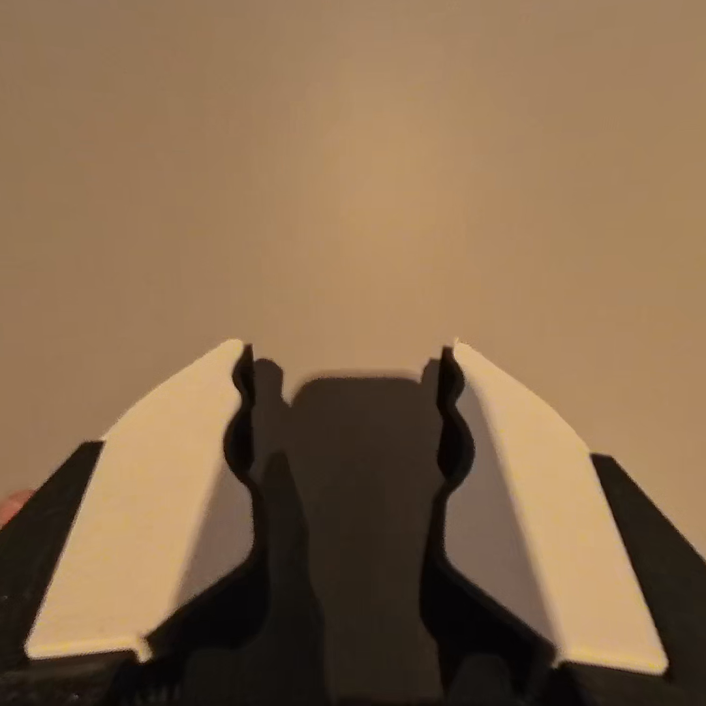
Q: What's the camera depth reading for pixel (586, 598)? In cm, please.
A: 6.8
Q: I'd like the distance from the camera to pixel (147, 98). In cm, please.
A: 22.3
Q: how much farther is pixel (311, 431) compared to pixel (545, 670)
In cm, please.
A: 10.8
